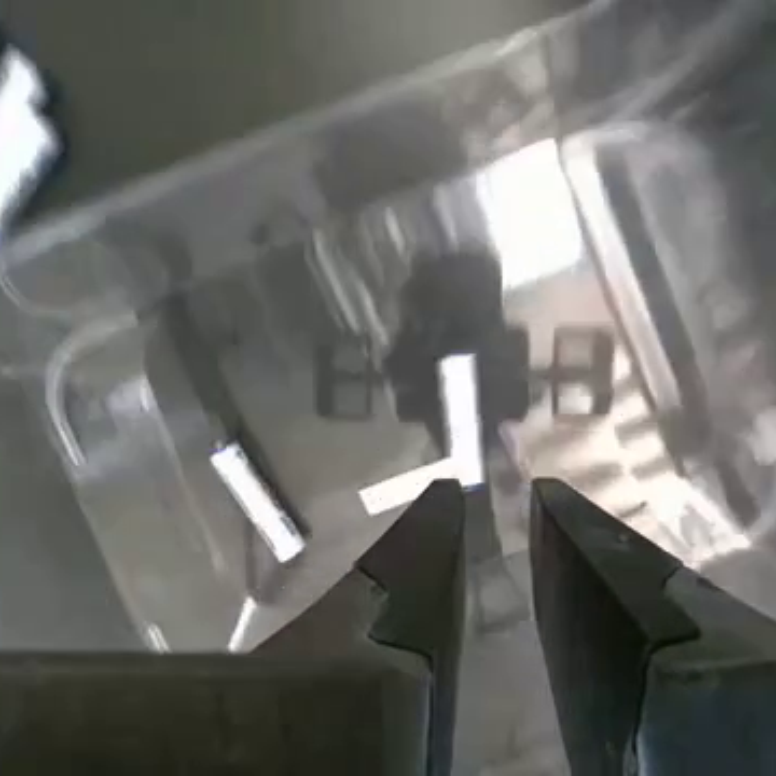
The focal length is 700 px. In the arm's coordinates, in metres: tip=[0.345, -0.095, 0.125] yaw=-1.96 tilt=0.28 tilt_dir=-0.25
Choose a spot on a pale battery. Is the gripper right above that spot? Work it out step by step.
Pale battery: pixel (460, 410)
Where the gripper would land: (466, 416)
Gap right in the picture ≈ -0.003 m
Gap up in the picture ≈ 0.001 m
Picture right, in the arm's axes = (cos(yaw), sin(yaw)) = (cos(-1.96), sin(-1.96)) = (-0.379, -0.925)
Picture up, in the arm's axes = (-sin(yaw), cos(yaw)) = (0.925, -0.379)
Move = gap right × picture right + gap up × picture up = -0.003 × (-0.379, -0.925) + 0.001 × (0.925, -0.379) = (0.002, 0.002) m
Target = tip + move = (0.345, -0.095) + (0.002, 0.002) = (0.347, -0.093) m
Length of the move = √(0.002² + 0.002²) = 0.003 m
Lined up (within 0.02 m)? 0.003 < 0.02, so yes
